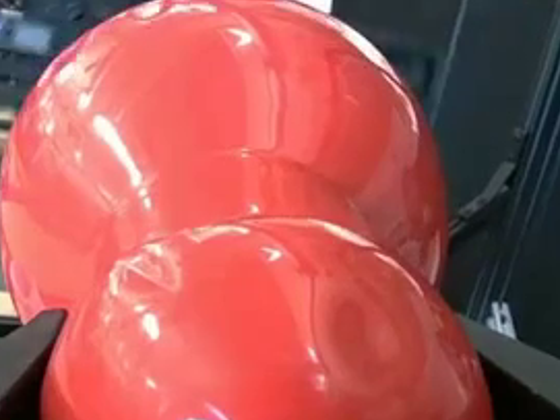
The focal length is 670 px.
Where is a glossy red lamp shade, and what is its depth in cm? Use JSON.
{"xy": [222, 108], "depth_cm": 10.9}
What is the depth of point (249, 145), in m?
0.11
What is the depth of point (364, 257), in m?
0.08
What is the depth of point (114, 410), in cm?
7.0
